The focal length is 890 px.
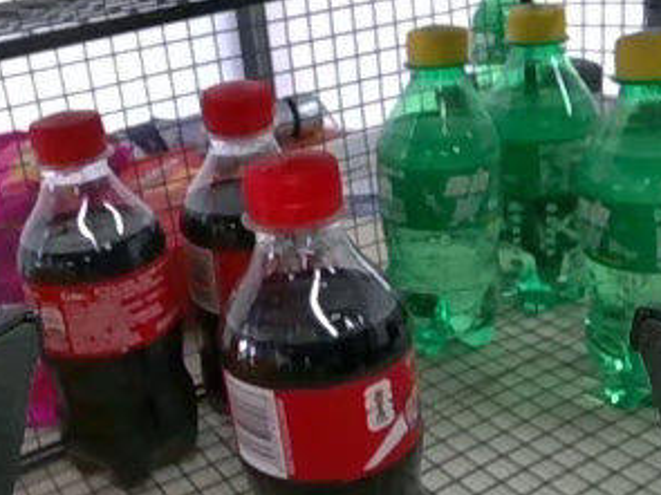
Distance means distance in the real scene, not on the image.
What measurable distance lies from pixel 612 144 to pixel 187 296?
0.182 meters

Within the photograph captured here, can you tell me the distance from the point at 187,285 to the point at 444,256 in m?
0.124

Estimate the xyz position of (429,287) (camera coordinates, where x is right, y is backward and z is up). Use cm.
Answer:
(4.5, -42.4, -2.0)

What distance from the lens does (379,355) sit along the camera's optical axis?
0.839 ft

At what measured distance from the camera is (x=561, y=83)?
1.438 feet

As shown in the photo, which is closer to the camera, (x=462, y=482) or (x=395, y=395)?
(x=395, y=395)

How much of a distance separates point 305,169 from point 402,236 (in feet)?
0.565

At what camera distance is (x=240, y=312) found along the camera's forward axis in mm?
263

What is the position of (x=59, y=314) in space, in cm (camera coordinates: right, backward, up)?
(-10.3, -32.4, -2.6)

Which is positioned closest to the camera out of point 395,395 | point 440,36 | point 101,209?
point 395,395

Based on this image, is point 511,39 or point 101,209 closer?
point 101,209

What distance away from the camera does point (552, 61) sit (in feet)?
1.446

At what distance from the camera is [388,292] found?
266mm

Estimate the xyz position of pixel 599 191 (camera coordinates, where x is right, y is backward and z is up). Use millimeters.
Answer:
(105, -357, 22)

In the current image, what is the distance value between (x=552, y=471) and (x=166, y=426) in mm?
155

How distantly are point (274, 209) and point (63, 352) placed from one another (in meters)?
0.129

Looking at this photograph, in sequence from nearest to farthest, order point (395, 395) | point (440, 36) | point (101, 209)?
point (395, 395) → point (101, 209) → point (440, 36)

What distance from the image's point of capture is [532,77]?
44.1cm

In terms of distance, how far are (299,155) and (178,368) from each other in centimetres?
14.0

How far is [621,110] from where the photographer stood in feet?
1.166

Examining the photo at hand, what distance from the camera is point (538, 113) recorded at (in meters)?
0.435

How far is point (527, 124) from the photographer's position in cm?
43.5
